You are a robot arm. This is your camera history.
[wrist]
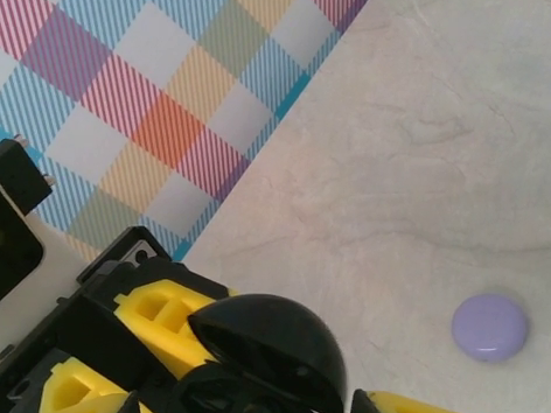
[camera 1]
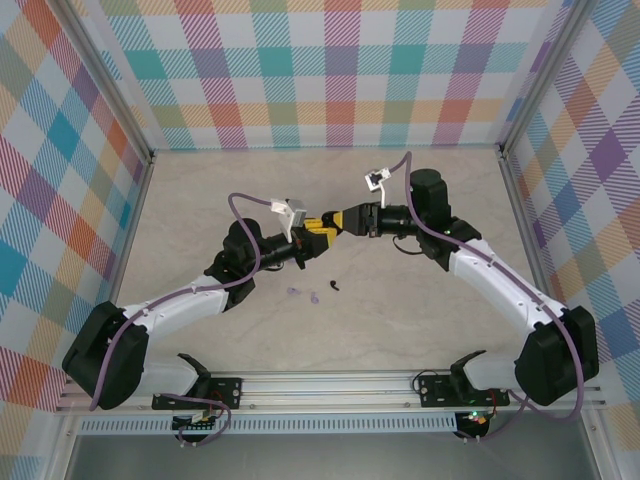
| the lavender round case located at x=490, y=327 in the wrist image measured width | 51 millimeters |
